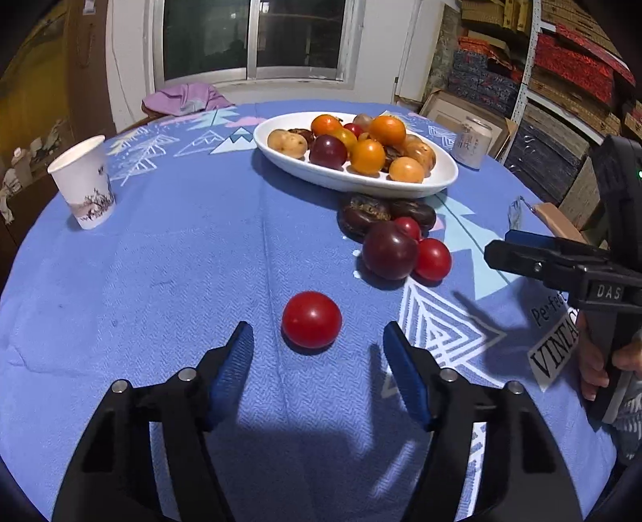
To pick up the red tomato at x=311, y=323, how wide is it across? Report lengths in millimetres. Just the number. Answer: 29
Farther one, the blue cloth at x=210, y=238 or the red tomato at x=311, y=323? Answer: blue cloth
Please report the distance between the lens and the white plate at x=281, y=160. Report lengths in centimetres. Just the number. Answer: 20.7
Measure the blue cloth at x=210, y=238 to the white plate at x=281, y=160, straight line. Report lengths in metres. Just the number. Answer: 0.093
